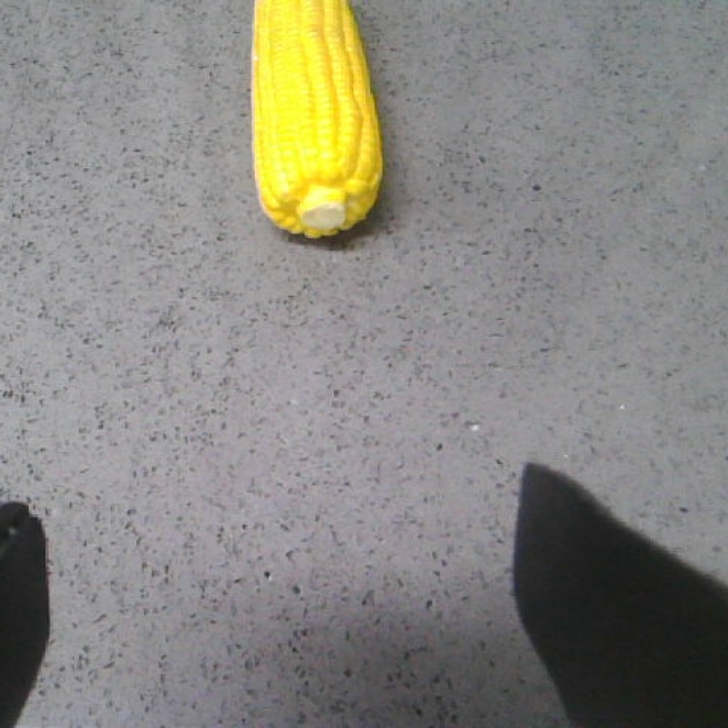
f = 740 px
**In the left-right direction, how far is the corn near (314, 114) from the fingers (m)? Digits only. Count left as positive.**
-0.012

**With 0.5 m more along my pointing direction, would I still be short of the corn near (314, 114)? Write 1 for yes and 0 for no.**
0

